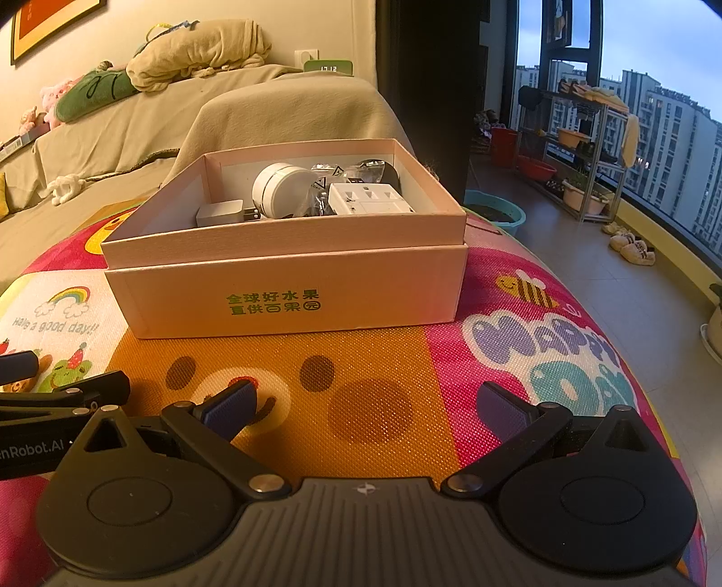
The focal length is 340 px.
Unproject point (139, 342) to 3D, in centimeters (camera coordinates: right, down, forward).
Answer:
(-14.2, 2.3, 17.6)

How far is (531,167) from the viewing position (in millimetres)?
2169

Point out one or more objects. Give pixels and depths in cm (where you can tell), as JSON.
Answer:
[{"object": "colourful play mat", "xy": [374, 361], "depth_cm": 17.0}, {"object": "white round jar", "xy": [280, 190], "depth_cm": 25.1}, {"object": "pink cardboard box", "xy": [289, 289], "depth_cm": 16.4}, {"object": "white socket block", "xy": [368, 198], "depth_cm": 21.7}, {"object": "grey charger", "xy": [219, 214], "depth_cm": 26.7}, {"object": "teal basin", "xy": [496, 214]}]

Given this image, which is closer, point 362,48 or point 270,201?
point 270,201

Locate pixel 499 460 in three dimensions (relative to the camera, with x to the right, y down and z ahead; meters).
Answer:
(0.028, 0.033, 0.062)

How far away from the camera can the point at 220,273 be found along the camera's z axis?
6.05 inches

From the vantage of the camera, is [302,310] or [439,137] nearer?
[302,310]

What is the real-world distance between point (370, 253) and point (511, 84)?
366.4 centimetres

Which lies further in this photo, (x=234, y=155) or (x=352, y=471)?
(x=234, y=155)

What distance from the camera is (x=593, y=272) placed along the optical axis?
1278 mm

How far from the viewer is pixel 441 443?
132 mm

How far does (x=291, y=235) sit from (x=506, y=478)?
0.424 ft

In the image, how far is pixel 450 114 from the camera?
0.850 m

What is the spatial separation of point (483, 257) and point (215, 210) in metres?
0.235

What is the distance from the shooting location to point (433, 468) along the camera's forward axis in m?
0.123

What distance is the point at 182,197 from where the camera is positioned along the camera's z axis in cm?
24.4

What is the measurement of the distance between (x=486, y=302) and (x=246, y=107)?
0.394 meters

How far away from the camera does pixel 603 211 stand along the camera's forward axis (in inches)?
67.25
